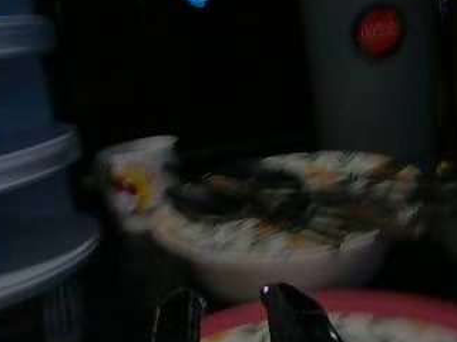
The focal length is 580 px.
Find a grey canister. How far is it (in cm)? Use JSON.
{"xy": [373, 47], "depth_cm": 48.7}
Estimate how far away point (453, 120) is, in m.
0.571
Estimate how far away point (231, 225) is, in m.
0.376
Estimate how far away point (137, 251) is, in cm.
50.6
